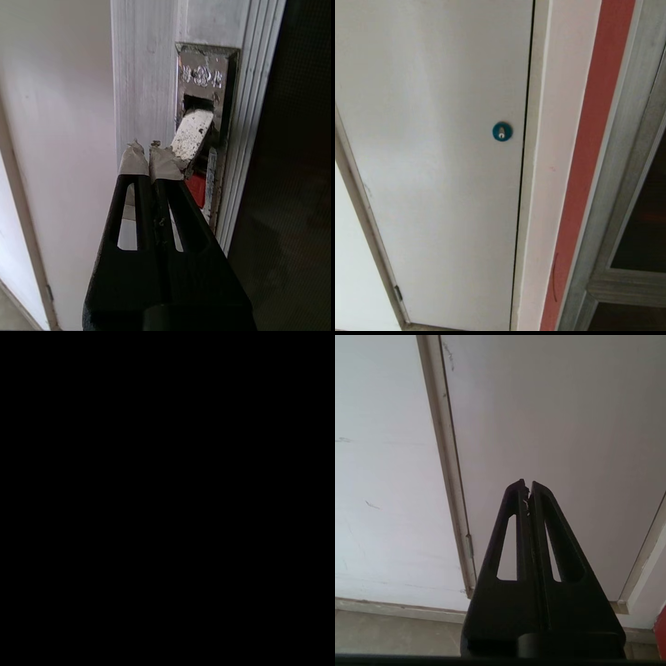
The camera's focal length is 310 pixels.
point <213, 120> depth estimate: 152 mm.
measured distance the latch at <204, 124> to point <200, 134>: 6 mm.
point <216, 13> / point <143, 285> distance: 119 mm.
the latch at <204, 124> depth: 150 mm.
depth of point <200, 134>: 148 mm.
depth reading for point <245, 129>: 153 mm.
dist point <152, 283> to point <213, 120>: 97 mm.
